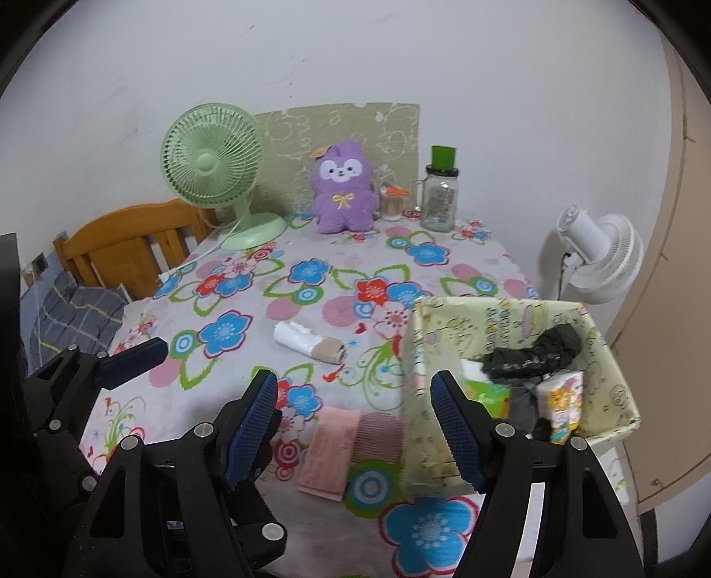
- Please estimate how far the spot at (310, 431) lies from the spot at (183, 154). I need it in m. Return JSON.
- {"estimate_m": 0.508}
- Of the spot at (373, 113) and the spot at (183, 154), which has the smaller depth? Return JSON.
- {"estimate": "spot at (183, 154)"}
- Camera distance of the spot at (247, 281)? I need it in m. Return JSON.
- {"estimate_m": 0.461}
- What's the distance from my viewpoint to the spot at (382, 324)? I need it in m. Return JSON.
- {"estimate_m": 0.361}
